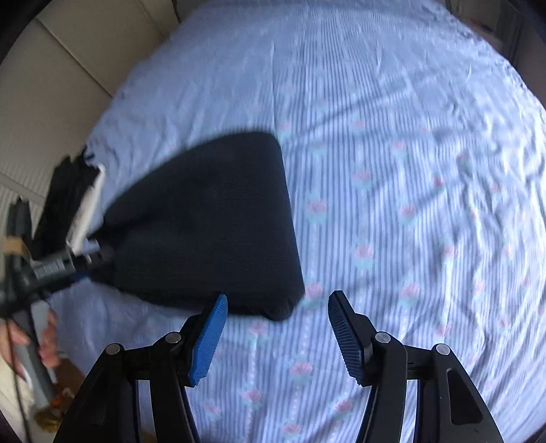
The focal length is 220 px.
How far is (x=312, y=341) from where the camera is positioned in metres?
0.193

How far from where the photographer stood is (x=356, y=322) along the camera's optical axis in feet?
0.266

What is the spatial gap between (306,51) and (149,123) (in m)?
0.366

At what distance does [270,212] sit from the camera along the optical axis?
0.218 metres

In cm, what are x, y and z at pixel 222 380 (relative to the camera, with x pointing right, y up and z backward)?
(-5.9, -18.0, -19.9)

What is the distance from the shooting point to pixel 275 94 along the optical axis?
1.027 feet

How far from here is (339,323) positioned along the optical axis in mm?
93

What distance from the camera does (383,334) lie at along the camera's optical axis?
0.230ft

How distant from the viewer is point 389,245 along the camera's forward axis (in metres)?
0.203

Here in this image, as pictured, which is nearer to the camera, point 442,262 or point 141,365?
point 141,365

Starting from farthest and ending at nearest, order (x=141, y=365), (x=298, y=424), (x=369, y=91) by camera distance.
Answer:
(x=369, y=91)
(x=298, y=424)
(x=141, y=365)

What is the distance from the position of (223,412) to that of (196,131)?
411mm

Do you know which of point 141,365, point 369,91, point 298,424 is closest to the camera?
point 141,365

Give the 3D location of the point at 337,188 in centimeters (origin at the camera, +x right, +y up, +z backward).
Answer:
(7.1, 3.8, -23.6)

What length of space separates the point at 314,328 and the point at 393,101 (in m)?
0.327

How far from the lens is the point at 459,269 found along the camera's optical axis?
6.69 inches

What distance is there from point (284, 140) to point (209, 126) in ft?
0.454

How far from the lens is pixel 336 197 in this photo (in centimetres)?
23.3

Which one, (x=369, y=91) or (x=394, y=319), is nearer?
(x=394, y=319)

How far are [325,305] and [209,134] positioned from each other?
0.291 meters

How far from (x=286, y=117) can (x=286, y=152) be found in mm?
65

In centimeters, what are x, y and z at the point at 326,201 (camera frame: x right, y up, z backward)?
(5.8, 2.2, -23.4)

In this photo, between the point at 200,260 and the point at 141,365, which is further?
the point at 200,260
